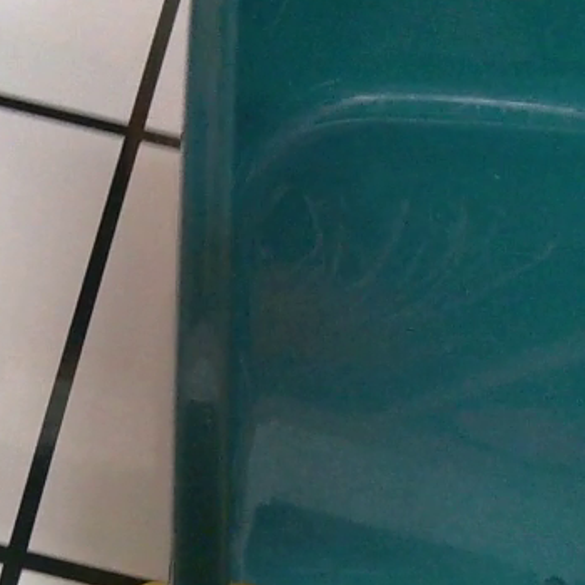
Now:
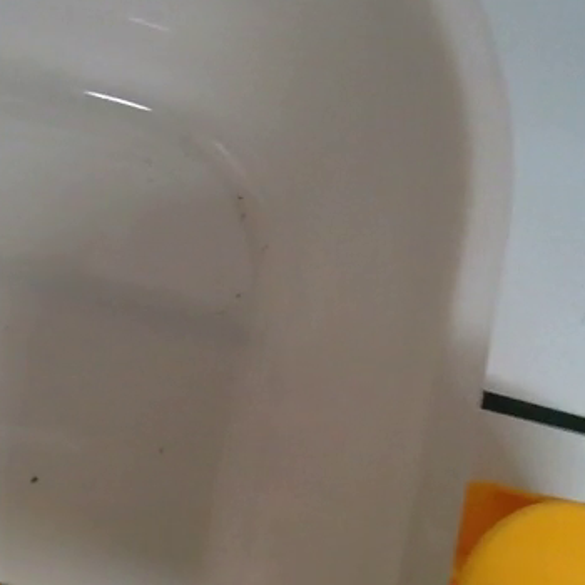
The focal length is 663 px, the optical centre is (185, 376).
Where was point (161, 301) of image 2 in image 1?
out of view
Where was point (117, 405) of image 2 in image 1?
out of view
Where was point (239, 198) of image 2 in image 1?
out of view
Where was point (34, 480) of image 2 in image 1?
out of view
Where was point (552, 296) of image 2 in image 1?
out of view
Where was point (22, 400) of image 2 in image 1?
out of view
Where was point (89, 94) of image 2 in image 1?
out of view
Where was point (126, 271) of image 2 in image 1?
out of view
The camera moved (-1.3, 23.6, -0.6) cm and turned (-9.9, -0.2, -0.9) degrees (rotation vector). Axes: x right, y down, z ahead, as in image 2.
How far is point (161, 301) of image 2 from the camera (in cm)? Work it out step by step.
In image 1: out of view, so can't triangulate
Estimated depth ≈ 13.7 cm
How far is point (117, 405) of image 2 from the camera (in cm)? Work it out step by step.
In image 1: out of view, so can't triangulate
Estimated depth ≈ 13.5 cm
